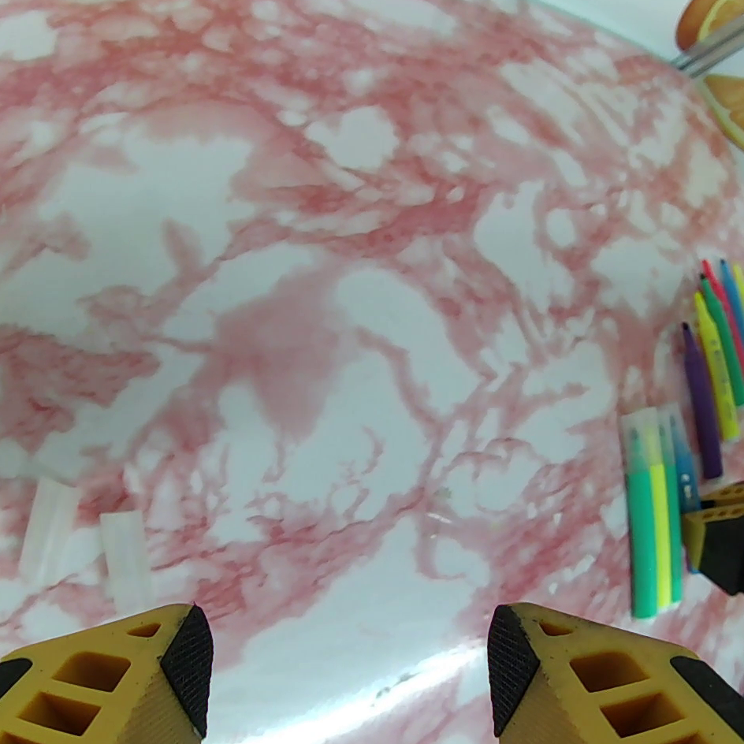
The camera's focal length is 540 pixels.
the teal-green plastic marker @ (716,309) left-right relation to gripper = right
range to the teal-green plastic marker @ (716,309) = 35.4 centimeters
